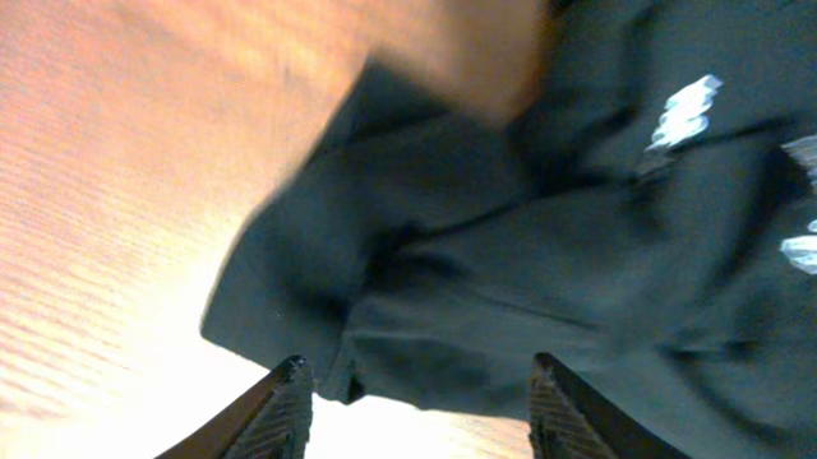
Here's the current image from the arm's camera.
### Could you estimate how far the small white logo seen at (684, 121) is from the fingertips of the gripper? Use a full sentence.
The straight-line distance between the gripper tips and the small white logo seen at (684, 121) is 19.8 cm.

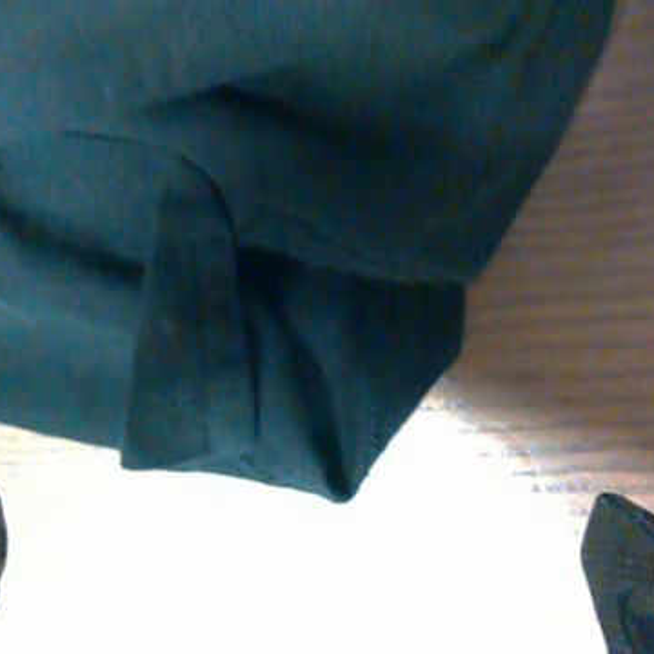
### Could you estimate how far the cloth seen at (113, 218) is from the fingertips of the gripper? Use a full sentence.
The straight-line distance between the gripper tips and the cloth seen at (113, 218) is 8.7 cm.

